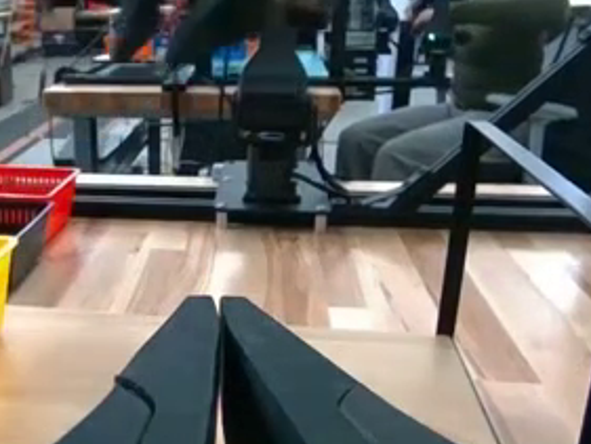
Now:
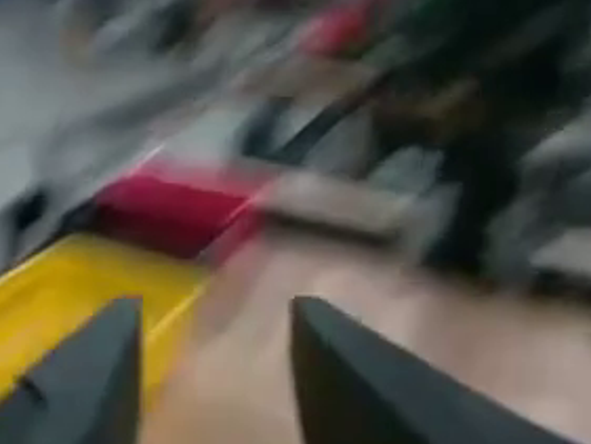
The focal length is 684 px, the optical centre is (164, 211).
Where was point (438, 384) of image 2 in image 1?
on the gripper
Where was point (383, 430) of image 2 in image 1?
on the gripper
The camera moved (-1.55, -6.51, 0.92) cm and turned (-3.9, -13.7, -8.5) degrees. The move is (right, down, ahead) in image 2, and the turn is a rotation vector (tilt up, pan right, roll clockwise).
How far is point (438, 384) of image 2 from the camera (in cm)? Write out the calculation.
Match in image 1: it moves with the camera, so can't triangulate
Depth by eye ≈ 7.4 cm
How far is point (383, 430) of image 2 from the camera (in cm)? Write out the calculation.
Match in image 1: it moves with the camera, so can't triangulate
Depth by eye ≈ 7.1 cm
